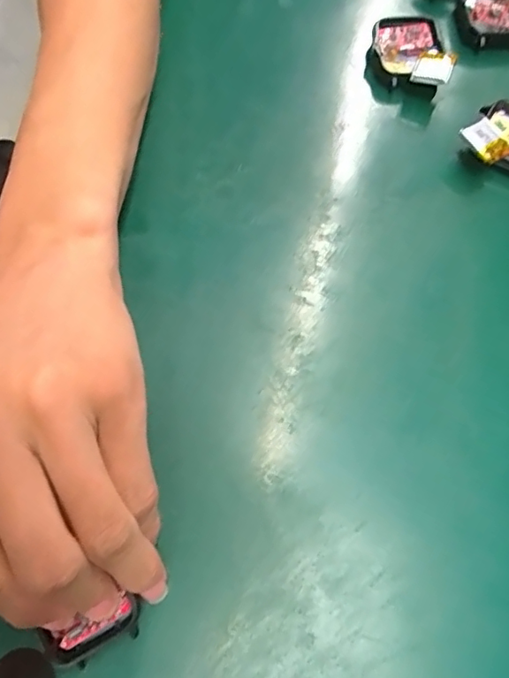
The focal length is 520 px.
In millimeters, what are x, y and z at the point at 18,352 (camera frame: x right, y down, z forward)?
(-72, 4, 153)

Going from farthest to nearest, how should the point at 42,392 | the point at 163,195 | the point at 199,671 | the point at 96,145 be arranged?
the point at 163,195 → the point at 96,145 → the point at 199,671 → the point at 42,392

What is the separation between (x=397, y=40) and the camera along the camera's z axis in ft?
0.952

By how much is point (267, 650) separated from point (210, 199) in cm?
19.9

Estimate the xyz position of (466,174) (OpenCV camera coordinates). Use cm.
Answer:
(11.3, -8.9, 28.1)

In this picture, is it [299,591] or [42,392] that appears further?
[299,591]

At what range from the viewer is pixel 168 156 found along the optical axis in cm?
26.9

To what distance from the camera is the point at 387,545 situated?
21.3cm

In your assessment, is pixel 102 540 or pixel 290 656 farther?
pixel 290 656

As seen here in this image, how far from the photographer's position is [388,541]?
0.214 metres

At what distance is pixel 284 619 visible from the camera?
20.1 cm

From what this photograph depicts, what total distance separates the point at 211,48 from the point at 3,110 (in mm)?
1114

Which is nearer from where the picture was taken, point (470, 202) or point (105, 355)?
point (105, 355)

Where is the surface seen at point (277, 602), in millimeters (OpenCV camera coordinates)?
(8, 101, 204)

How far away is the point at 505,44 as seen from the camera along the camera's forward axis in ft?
0.954

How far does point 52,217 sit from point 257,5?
0.687 ft

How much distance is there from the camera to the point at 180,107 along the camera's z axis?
0.280 metres

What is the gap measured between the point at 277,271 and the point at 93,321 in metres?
0.102

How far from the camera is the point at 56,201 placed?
19.9cm

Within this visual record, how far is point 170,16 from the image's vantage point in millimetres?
301

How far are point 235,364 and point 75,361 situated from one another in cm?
9.0

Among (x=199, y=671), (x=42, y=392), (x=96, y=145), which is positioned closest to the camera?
(x=42, y=392)

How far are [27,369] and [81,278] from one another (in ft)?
0.160
